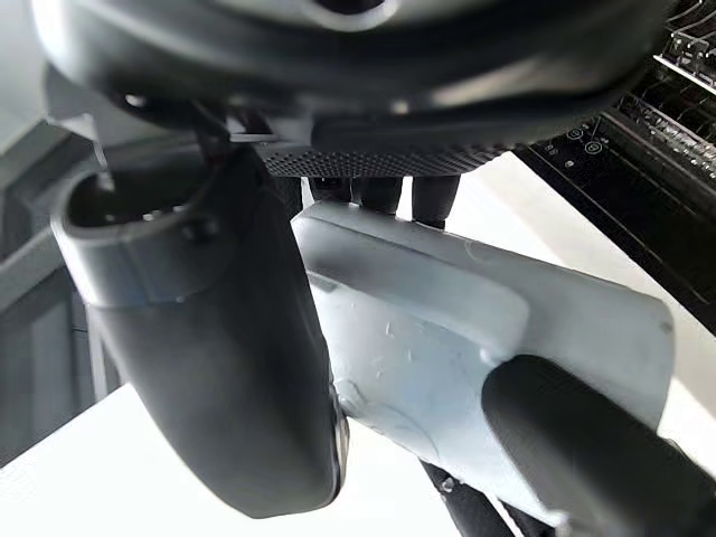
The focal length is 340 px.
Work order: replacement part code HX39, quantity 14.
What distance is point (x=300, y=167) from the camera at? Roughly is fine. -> Approximately 8 cm.
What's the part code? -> The part code is HX39.
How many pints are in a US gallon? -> 8 pints
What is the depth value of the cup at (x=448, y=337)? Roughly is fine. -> The camera is 8 cm from the cup at (x=448, y=337).
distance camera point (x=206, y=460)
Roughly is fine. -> That's 6 cm.
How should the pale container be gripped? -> Firmly but gently, without squeezing hard.
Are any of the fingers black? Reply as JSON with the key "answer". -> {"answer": "yes"}
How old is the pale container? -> Can't tell from the photo.
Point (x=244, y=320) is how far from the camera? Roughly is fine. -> I'd estimate 5 cm.
